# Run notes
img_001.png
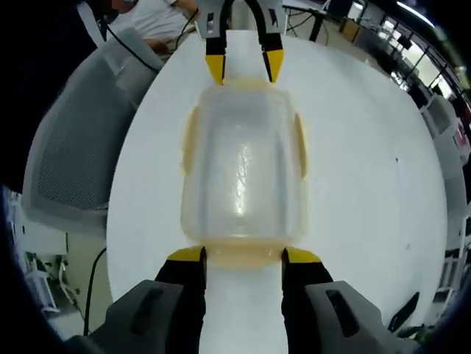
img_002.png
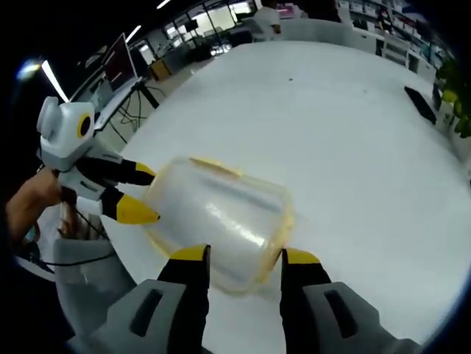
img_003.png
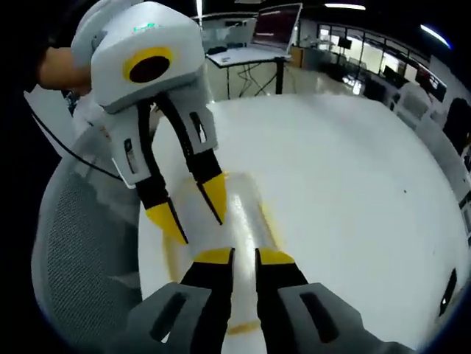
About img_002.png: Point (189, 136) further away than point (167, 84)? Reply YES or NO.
NO.
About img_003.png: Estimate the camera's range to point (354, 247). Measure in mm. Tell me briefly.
Close to 183 mm.
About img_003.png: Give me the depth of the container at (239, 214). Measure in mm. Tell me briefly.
Looks like 237 mm.
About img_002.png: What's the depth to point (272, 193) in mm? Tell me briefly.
Approximately 198 mm.
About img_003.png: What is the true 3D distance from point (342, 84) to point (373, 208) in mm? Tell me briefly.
About 4400 mm, straight-line.
